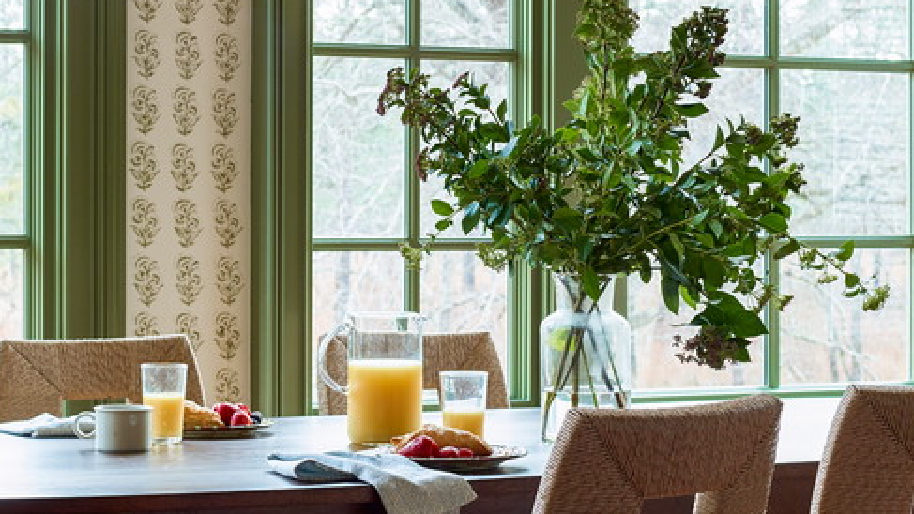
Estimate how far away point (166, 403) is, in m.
3.275
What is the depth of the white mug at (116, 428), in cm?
308.8
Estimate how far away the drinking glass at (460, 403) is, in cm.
317.0
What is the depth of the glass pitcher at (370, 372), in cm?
317.8
